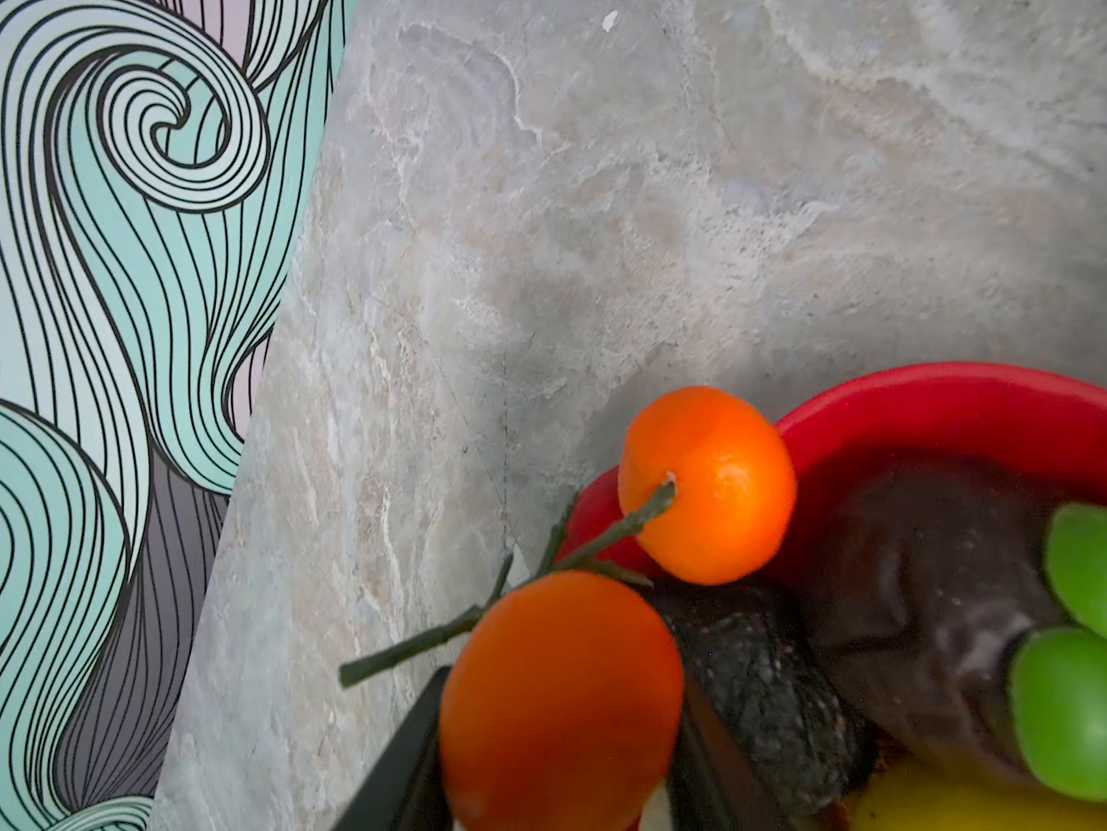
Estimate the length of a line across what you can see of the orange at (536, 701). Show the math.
True span ~ 3.7 cm
Edge pixels: (441, 701), (681, 701)
Span in the image = 681 - 441 = 240 px
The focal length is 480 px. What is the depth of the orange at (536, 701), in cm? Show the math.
Distance = focal length * true span / span in the image = 480 * 3.7 / 240 = 7.4 cm
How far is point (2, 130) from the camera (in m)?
0.281
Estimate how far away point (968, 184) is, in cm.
14.1
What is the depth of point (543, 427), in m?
0.232
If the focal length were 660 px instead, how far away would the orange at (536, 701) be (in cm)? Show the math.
Distance = focal length * true span / span in the image = 660 * 3.7 / 240 = 10.2 cm
